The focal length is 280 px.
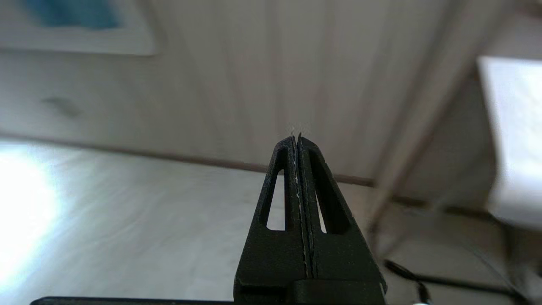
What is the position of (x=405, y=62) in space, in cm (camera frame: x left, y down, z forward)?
(-30.5, -22.0, 62.2)

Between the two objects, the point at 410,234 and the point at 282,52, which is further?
the point at 410,234

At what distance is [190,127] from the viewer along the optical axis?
1.087 meters

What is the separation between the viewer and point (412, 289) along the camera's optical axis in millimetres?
923

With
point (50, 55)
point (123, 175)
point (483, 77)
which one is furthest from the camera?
point (123, 175)

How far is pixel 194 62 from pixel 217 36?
0.130 meters

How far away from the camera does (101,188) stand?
1.278 meters

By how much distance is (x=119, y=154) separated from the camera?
4.491 feet

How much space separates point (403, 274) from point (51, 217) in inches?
58.76

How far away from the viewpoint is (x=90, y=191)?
50.24 inches

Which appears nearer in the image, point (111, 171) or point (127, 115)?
point (127, 115)

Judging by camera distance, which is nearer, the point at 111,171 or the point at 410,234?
the point at 410,234

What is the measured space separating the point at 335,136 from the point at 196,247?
2.207 feet

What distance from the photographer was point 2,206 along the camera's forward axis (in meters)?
1.313

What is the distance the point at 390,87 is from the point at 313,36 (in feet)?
0.784

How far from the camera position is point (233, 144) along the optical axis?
3.703 feet

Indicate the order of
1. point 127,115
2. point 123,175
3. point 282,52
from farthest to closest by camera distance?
point 123,175
point 127,115
point 282,52

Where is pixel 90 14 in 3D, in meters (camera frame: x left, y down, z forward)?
(0.488, -0.388, 0.726)

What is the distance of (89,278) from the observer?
1.071m

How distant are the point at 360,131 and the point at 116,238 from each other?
1050 mm

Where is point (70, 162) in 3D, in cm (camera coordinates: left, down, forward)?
(103.5, 1.8, 139.2)

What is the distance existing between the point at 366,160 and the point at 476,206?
448 mm

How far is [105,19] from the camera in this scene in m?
0.732
